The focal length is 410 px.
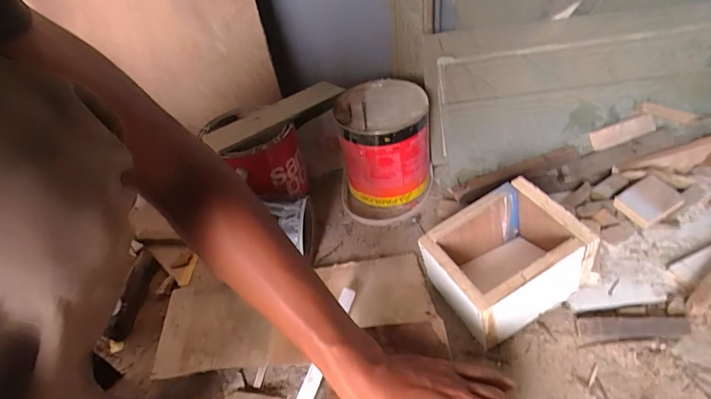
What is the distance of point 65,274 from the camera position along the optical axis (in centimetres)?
18.7

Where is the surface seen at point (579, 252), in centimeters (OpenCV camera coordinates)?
(24.4, 5.8, 43.9)

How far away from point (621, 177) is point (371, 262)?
417 mm

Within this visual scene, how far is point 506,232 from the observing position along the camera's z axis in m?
0.552

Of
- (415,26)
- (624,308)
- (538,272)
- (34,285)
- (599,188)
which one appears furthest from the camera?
(415,26)

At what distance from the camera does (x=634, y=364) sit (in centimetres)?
45.4

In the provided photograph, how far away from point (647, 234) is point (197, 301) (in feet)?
2.095

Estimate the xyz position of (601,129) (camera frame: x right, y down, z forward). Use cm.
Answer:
(41.0, -11.6, 66.9)

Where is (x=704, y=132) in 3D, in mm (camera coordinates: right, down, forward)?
(574, -110, 654)

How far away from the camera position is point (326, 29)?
0.802 m

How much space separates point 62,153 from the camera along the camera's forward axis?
0.182m

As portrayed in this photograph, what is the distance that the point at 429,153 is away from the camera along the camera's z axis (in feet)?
2.372

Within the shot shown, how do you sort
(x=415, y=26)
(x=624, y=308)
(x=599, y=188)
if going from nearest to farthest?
1. (x=624, y=308)
2. (x=599, y=188)
3. (x=415, y=26)

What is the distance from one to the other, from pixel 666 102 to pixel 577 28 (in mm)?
194

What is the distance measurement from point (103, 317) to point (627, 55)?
810 millimetres

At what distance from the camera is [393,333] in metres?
0.422

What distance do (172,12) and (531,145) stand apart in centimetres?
60.7

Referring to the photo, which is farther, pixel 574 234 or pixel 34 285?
pixel 574 234

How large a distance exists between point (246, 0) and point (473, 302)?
53.6 centimetres

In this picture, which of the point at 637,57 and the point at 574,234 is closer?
the point at 574,234

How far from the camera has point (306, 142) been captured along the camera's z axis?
0.824m

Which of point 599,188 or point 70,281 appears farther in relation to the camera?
point 599,188

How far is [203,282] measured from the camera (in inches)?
24.17
